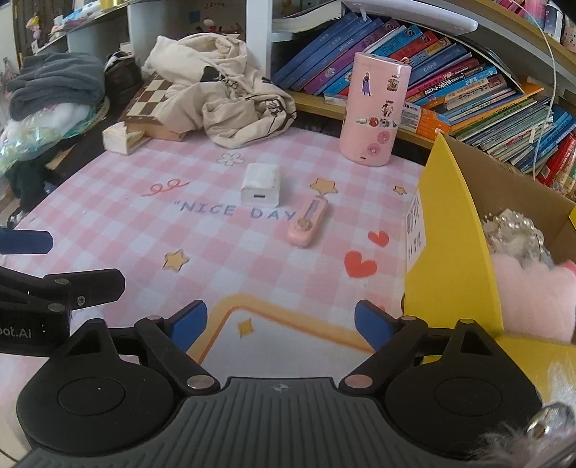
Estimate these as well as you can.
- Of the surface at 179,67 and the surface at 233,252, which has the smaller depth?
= surface at 233,252
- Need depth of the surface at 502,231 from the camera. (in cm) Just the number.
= 20
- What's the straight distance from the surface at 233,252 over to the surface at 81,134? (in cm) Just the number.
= 43
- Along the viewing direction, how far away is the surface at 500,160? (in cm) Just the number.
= 39
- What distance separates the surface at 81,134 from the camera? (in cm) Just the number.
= 39
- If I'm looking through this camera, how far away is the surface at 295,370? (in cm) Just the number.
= 18
